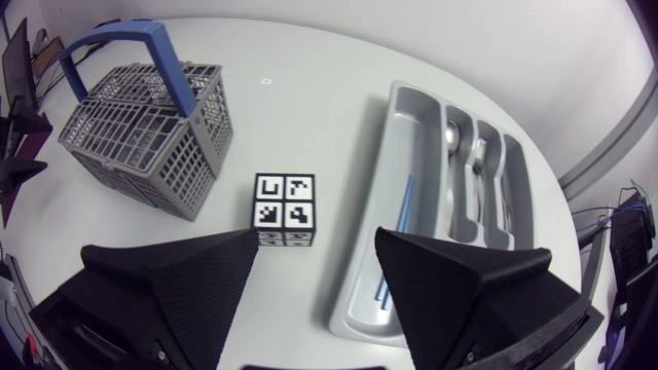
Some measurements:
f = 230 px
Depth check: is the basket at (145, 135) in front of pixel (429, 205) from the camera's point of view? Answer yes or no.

Yes.

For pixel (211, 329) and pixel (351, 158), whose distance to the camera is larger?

Pixel (351, 158).

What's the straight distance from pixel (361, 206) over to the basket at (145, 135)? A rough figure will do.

Around 25 cm.

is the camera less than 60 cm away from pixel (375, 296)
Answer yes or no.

Yes.

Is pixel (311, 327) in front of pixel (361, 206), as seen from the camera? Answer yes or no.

Yes.

